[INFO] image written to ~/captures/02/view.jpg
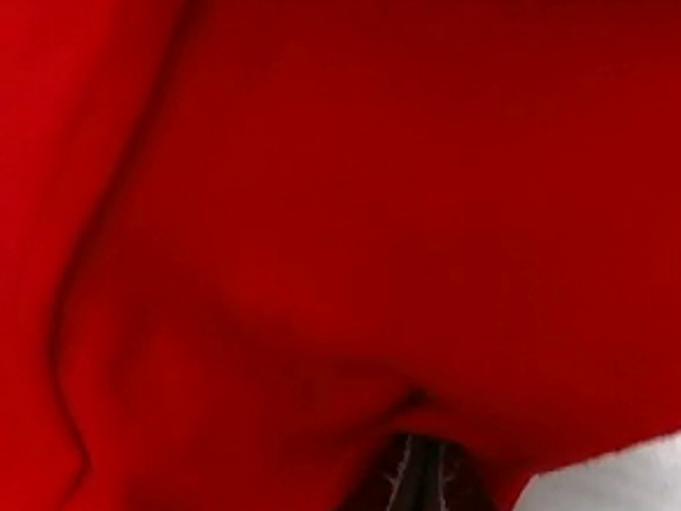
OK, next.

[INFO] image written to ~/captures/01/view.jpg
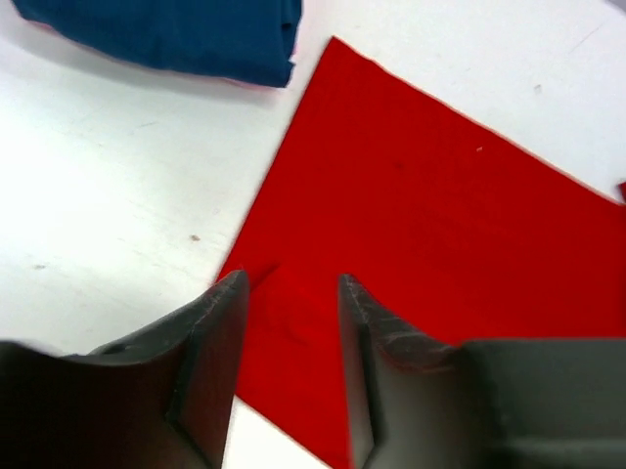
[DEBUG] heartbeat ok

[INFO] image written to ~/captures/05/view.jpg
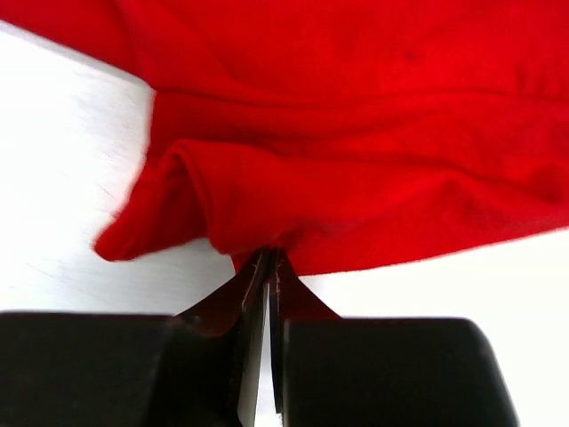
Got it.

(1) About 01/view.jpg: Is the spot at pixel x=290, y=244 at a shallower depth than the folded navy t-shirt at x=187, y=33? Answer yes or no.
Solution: no
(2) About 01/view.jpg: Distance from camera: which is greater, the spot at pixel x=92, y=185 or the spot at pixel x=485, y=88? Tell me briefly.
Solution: The spot at pixel x=485, y=88 sits farther back.
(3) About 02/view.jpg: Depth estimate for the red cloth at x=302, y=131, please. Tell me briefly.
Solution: The depth is 13.5 cm.
